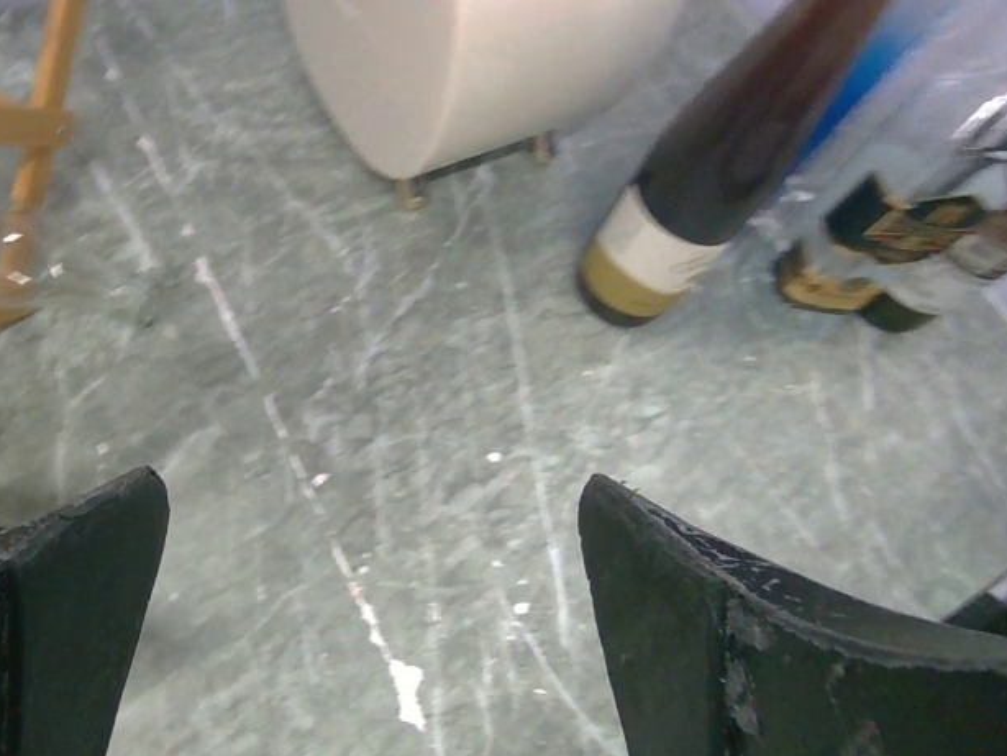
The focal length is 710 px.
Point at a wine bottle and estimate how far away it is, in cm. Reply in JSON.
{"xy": [722, 154], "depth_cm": 38.1}
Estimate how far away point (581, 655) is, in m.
0.412
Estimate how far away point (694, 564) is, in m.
0.095
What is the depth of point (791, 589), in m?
0.087
